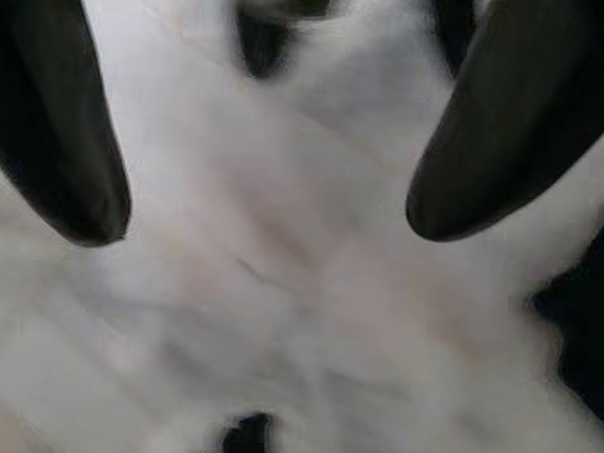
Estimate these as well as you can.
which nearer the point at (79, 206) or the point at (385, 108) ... the point at (79, 206)
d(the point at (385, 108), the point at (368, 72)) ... 4.8 cm
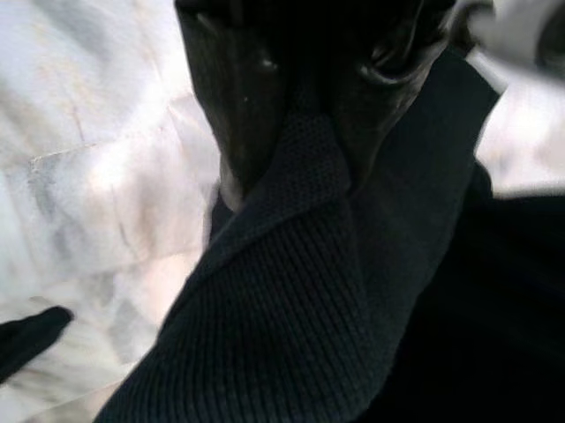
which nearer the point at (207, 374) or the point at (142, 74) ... the point at (207, 374)
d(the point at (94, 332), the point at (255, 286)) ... 98.1 cm
